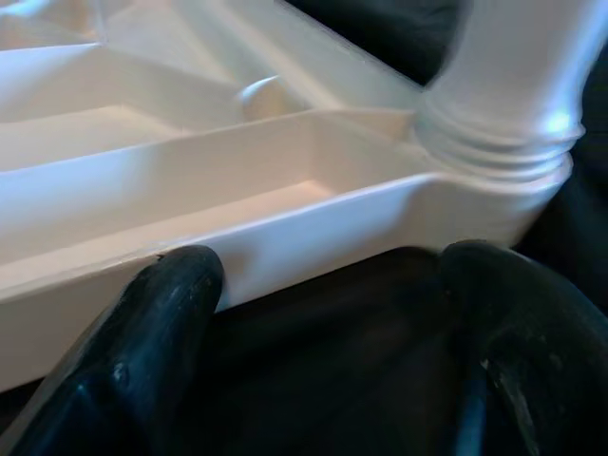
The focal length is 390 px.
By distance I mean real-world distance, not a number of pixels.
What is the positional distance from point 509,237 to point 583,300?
70 mm

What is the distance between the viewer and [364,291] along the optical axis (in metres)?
0.126

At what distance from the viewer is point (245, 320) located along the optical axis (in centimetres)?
11.6

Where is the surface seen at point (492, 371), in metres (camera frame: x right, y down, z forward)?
(0.035, 0.028, 0.071)

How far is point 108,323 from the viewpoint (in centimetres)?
6.2

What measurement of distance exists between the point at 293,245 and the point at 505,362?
2.29 inches

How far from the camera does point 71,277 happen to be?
0.081 m

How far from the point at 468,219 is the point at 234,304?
0.254 ft

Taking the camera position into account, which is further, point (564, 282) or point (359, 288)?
point (359, 288)

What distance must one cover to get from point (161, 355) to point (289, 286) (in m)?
0.057

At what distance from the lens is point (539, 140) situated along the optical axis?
116 millimetres

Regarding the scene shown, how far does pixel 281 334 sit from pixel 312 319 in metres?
0.011

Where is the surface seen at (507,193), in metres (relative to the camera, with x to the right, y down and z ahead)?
(0.065, -0.010, 0.121)

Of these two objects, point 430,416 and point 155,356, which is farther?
point 430,416

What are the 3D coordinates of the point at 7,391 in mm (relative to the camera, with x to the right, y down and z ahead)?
(-66, 38, 85)

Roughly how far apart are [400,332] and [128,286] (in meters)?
0.079

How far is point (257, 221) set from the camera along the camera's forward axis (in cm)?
10.1

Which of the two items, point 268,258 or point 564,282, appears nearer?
point 564,282

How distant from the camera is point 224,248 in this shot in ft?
0.321

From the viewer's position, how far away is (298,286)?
0.122m

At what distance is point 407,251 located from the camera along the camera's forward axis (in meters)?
0.126
